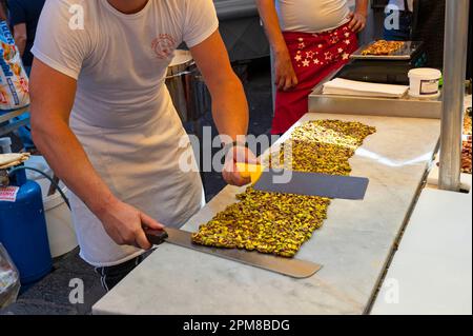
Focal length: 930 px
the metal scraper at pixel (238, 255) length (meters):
0.46
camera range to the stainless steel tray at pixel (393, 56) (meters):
3.63
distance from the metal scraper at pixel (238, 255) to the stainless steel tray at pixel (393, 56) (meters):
1.49
